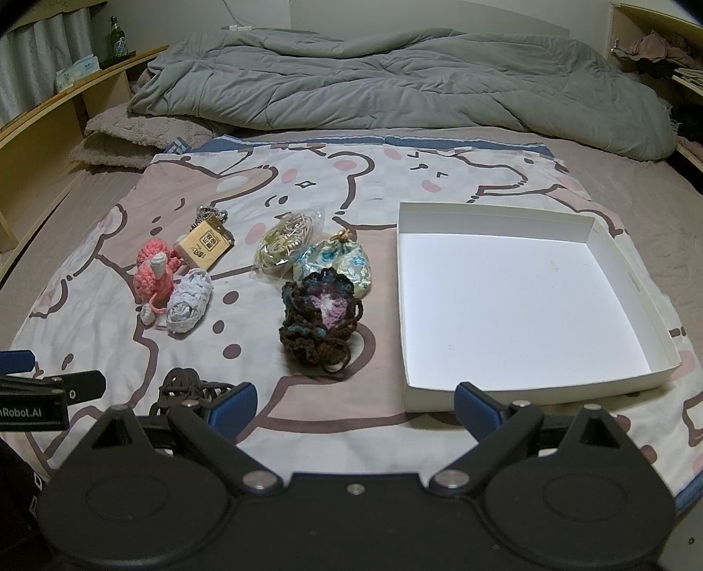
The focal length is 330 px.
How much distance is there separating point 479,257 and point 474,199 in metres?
0.15

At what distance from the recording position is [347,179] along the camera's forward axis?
54.4cm

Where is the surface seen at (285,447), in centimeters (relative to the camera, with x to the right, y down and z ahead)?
(-6.2, 12.0, 25.3)

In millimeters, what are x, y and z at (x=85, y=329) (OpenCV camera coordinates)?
(-384, 34, 339)

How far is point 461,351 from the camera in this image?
0.31 m

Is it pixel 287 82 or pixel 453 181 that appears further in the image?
pixel 287 82

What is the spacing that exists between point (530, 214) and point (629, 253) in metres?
0.19

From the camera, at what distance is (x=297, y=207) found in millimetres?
495

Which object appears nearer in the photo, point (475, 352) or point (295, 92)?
point (475, 352)

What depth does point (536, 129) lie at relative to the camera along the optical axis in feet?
2.41

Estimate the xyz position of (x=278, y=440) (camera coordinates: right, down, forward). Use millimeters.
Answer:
(-68, 116, 257)

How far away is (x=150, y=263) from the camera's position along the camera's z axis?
319 mm

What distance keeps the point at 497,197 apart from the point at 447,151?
187mm

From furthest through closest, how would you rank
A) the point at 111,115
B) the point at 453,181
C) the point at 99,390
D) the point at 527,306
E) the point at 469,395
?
1. the point at 111,115
2. the point at 453,181
3. the point at 527,306
4. the point at 99,390
5. the point at 469,395

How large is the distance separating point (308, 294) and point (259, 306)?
0.10 m

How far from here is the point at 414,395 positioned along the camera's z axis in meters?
0.25

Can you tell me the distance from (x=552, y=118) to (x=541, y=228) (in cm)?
57.9

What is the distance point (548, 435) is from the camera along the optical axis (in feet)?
0.25

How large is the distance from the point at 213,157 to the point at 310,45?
0.61 metres

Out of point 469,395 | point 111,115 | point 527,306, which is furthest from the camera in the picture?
point 111,115

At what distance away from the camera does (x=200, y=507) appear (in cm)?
4.4

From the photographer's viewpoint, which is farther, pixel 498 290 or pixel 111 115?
pixel 111 115

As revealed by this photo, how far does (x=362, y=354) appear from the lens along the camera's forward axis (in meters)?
0.32
